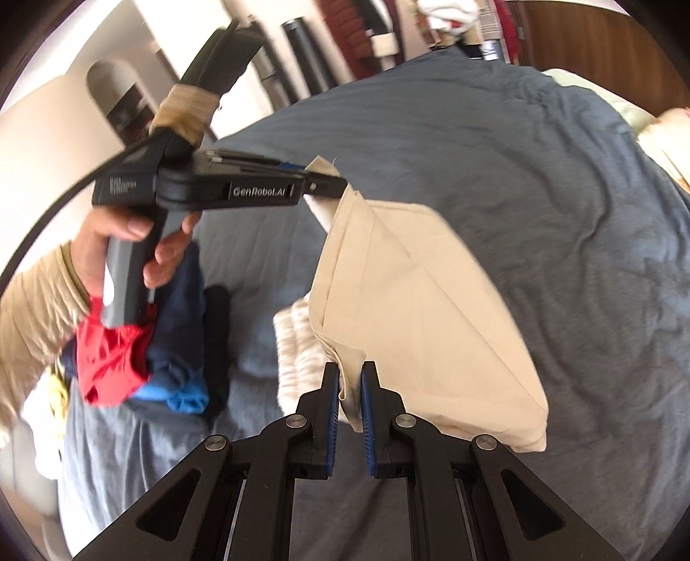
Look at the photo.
If I'm looking through this camera, how far away is the spot at (304, 269) (mm)? Digits only. 313
depth from camera for the spot at (410, 439)
I need it in mm. Digits only. 72
Depth to the spot at (446, 175), please. I need it in mm. Digits only. 337
Compare the spot at (522, 159) with the spot at (344, 469): which one is closer to the camera? spot at (344, 469)
Depth reading at the spot at (283, 174) (mm)? Digits only. 135
Depth reading at the spot at (460, 141) (mm)? Digits only. 386
